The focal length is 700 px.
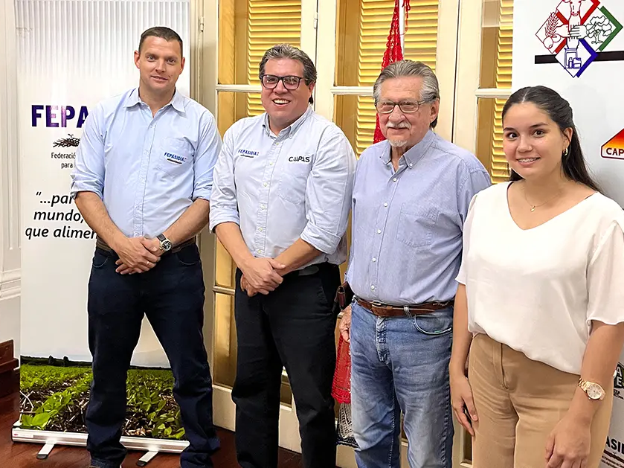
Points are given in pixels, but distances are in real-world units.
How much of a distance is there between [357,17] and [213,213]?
3.32 ft

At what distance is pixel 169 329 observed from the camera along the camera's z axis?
9.17ft

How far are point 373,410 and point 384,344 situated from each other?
0.25 metres

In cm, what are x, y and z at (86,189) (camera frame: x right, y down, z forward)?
(-89, -18, 276)

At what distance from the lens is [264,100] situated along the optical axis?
8.07 ft

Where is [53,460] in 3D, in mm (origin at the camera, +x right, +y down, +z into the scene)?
(-1109, 975, 3016)

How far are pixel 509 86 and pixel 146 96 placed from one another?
1.41m

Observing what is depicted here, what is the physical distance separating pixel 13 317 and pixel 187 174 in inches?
63.3

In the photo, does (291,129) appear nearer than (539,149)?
No

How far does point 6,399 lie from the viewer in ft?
11.9

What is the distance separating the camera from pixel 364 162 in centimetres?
225

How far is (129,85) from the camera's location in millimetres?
2983

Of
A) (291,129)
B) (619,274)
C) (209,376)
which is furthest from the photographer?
(209,376)

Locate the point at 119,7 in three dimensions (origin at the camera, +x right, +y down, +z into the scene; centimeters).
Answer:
(-81, -95, 295)

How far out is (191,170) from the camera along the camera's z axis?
9.28 ft

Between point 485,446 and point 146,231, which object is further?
point 146,231

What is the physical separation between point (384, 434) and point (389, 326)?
39 centimetres

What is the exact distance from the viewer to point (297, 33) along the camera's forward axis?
3028mm

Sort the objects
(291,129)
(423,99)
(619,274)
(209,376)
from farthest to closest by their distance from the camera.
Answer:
(209,376)
(291,129)
(423,99)
(619,274)

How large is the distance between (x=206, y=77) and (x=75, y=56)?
59cm

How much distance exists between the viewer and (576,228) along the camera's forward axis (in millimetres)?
1632

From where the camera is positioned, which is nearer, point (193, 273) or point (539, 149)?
point (539, 149)

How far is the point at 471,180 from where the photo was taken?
206cm
